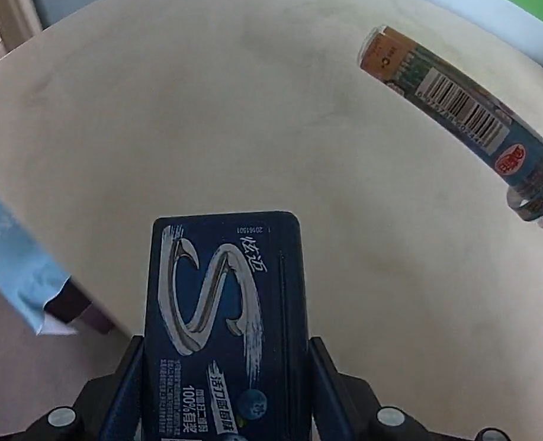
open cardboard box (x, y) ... can't see any open cardboard box
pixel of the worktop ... (403, 307)
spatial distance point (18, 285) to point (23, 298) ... 1.1 in
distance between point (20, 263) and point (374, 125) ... 22.6 in
